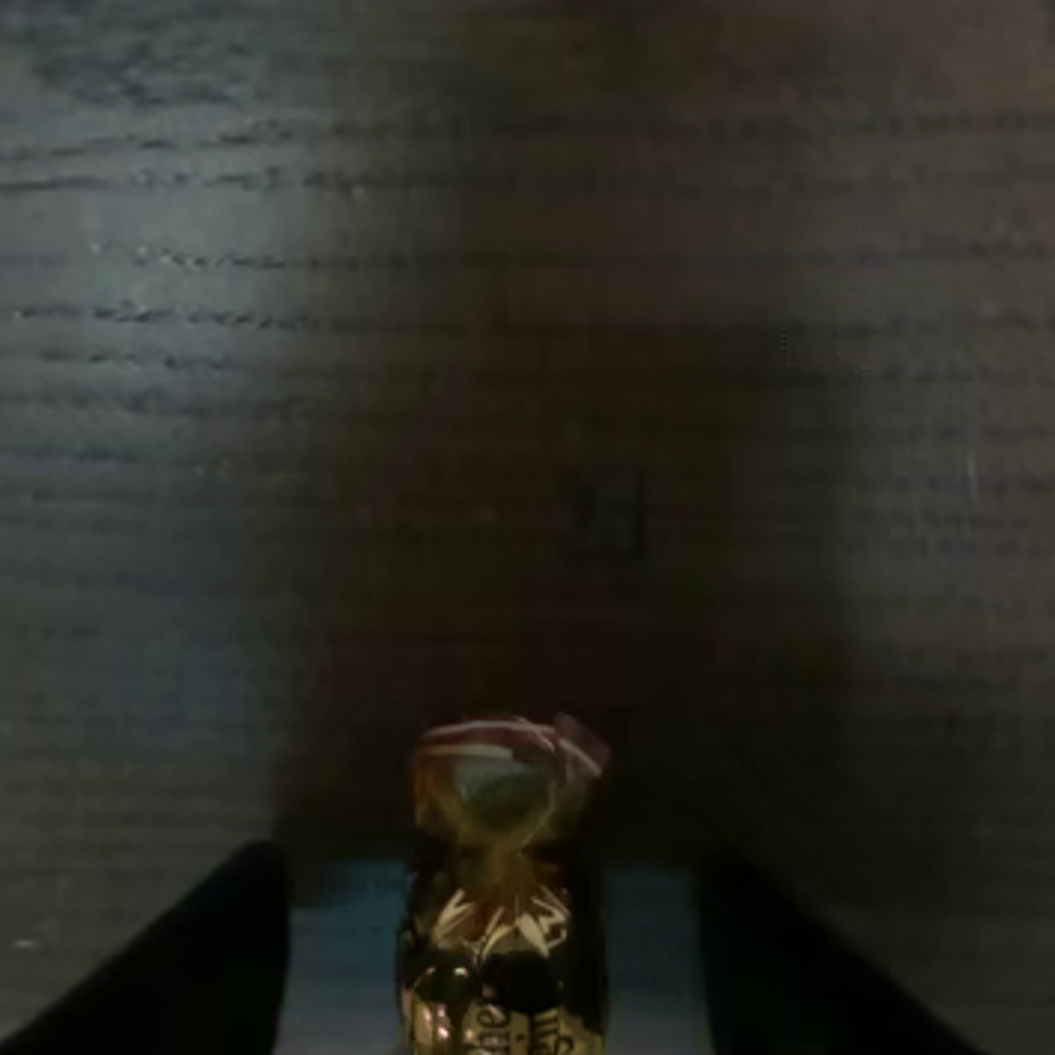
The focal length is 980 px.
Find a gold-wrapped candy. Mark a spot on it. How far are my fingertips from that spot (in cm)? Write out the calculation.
Where the fingertips would meet: at (506, 845), depth ≈ 9.9 cm
Gold-wrapped candy: at (499, 937), depth ≈ 7.7 cm
Forward = object depth - fingertip depth = 7.7 - 9.9 = -2.2 cm
Right of the fingertips ≈ -0.1 cm
Down from the fingertips ≈ 0.0 cm
Straight-line distance = √(forward² + right² + down²) = √((-2.2)² + (-0.1)² + 0.0²) = 2.2 cm
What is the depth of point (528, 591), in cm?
9.3
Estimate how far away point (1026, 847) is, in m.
0.100
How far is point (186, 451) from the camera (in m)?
0.090
